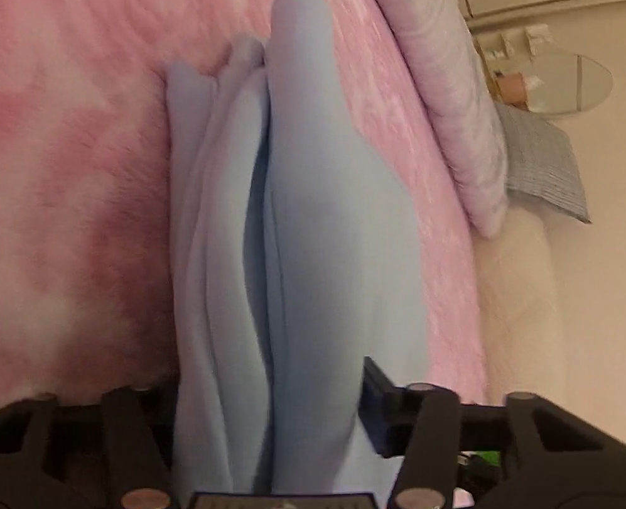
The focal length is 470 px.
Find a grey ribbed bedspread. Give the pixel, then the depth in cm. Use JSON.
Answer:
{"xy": [425, 40], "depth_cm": 82.2}

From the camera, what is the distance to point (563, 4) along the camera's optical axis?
78.26 inches

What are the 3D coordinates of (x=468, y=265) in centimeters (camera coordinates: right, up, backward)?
(43.4, -3.1, -125.9)

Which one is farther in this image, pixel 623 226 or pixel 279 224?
pixel 623 226

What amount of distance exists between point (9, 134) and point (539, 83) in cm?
217.0

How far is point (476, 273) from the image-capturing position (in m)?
1.405

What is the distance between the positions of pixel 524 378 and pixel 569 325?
34.5cm

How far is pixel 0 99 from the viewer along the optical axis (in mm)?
95

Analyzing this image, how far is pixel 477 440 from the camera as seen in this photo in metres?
0.089

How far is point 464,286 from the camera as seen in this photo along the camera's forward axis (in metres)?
1.109

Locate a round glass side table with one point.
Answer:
(569,81)

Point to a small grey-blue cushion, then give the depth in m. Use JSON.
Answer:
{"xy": [540, 166], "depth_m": 1.405}

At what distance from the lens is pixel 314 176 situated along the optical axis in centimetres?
12.9

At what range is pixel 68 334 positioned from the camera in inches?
4.14

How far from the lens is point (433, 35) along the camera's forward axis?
824 millimetres

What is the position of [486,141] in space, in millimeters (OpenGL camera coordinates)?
(469, 301, -1168)

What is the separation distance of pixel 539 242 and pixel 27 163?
1.564 metres

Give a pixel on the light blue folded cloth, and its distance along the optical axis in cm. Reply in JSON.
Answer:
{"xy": [292, 242], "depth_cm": 12.6}

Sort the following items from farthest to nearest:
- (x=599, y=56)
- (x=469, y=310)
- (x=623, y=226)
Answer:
(x=599, y=56) → (x=623, y=226) → (x=469, y=310)

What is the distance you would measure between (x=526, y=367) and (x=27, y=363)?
135.2 centimetres
